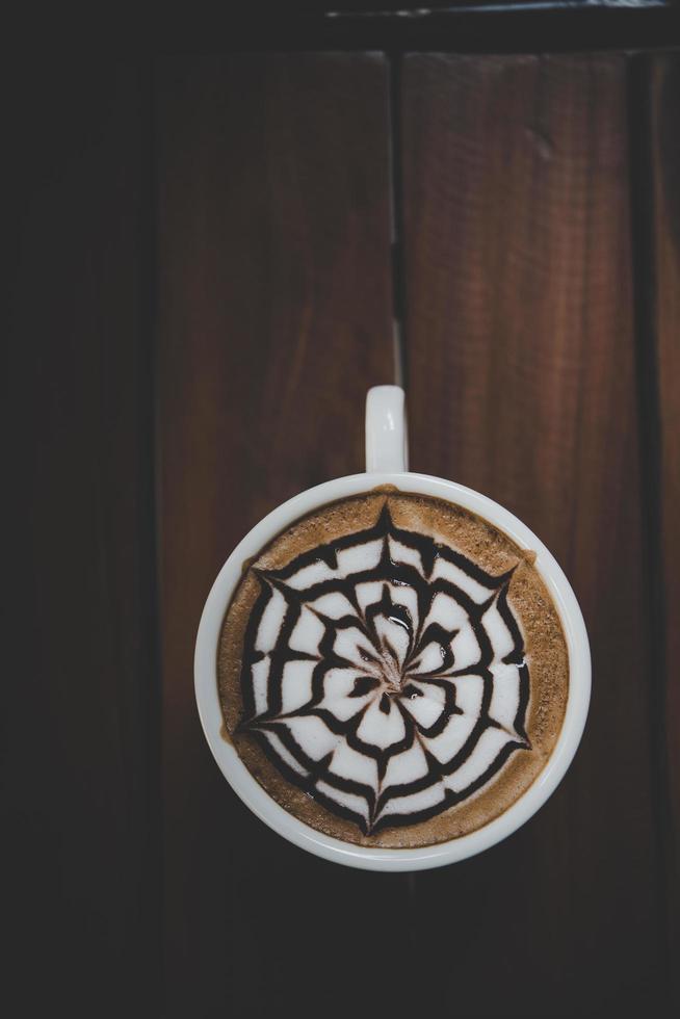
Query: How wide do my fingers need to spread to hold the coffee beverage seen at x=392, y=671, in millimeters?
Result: It measures about 89 mm.
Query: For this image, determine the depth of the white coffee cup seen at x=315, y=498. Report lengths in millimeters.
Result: Roughly 230 mm from the viewpoint.
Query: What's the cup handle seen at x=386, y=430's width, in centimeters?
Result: Maybe 1.0 cm.
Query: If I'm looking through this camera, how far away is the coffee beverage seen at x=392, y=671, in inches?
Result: It's 9.0 in away.
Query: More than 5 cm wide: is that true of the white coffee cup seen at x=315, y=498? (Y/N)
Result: Y.
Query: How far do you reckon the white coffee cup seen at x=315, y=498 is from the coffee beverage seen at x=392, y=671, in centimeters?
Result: They're about 4.8 cm apart.
